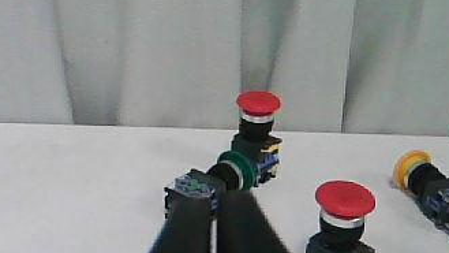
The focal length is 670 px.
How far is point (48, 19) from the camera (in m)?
0.643
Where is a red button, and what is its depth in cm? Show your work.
Position in the image: (344, 198)
Edge pixels: (315, 199), (374, 199)
Size in the image = 374 − 315 = 59 px
True size ≈ 3.8 cm
Depth = focal length × true size ÷ size in the image = 670 × 3.8 ÷ 59 = 43.2 cm
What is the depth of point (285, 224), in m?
0.535
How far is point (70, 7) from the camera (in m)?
0.653
